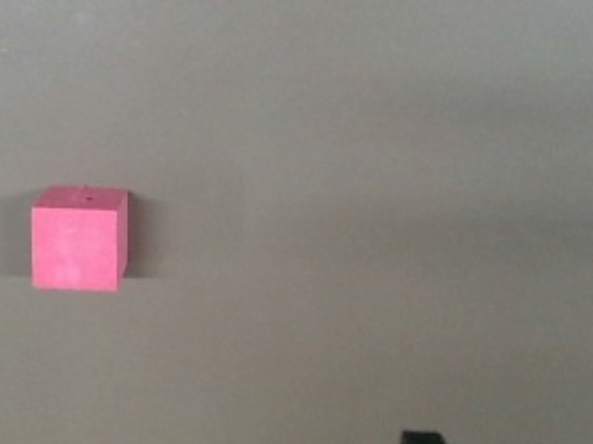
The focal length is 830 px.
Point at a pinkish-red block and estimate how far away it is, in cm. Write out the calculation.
Pixel: (77, 219)
Opposite edges: (79, 188), (79, 289)
Size in the image = 289 − 188 = 101 px
Physical size ≈ 7.4 cm
Depth = focal length × physical size / size in the image = 830 × 7.4 / 101 = 60.8 cm
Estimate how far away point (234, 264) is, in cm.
63.3
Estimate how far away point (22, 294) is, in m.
0.641
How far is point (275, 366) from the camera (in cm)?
65.0
